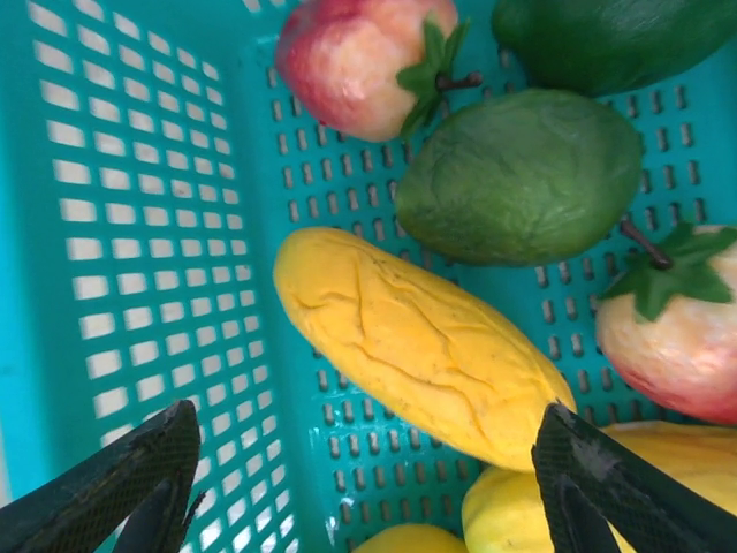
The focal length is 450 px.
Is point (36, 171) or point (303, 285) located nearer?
point (36, 171)

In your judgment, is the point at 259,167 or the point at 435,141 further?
the point at 259,167

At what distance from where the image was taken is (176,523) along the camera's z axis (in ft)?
0.27

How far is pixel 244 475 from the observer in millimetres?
166

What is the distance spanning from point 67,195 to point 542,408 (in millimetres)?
150

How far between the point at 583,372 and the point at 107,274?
17.7cm

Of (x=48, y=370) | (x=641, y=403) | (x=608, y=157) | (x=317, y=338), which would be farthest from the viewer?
(x=641, y=403)

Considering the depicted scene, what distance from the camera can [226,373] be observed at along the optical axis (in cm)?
16.6

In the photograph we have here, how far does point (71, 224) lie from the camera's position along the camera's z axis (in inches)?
4.72

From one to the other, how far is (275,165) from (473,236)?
99 mm

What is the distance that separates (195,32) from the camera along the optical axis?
0.17 metres

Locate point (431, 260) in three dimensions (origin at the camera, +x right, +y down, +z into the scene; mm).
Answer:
(28, -5, 192)

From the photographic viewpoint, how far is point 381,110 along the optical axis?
0.15 meters

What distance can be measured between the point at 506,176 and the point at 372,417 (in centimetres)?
11.8

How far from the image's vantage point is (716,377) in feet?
0.43

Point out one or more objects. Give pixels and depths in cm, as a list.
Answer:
- green fruit [518, 173]: 13.3 cm
- red leaf-capped fruit [357, 58]: 14.7 cm
- teal basket [138, 230]: 14.0 cm
- long yellow fruit [415, 346]: 14.7 cm

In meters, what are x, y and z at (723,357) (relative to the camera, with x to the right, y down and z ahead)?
(0.102, 0.024, 0.128)

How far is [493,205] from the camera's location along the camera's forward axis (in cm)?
13.8
